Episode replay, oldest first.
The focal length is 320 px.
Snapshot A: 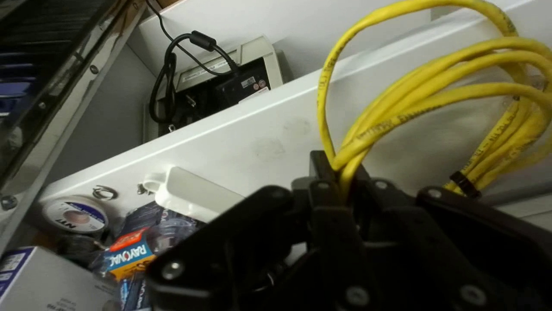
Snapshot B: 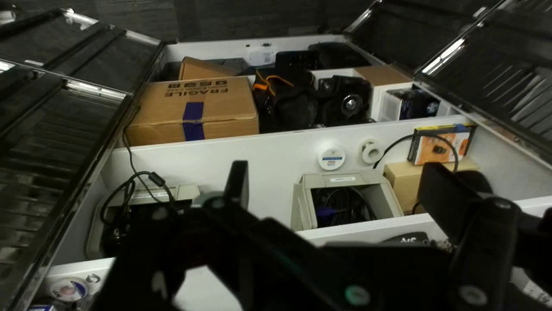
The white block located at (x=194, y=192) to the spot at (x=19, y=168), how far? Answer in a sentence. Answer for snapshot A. It's about 14.5 cm.
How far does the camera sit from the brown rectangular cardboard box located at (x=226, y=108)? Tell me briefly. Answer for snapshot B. Approximately 84.9 cm.
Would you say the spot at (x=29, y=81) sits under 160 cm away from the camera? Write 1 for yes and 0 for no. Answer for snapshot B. 1
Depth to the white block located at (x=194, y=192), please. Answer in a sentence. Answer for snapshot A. Its depth is about 22.9 cm.
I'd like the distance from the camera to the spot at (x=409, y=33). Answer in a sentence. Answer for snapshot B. It's about 112.3 cm away.
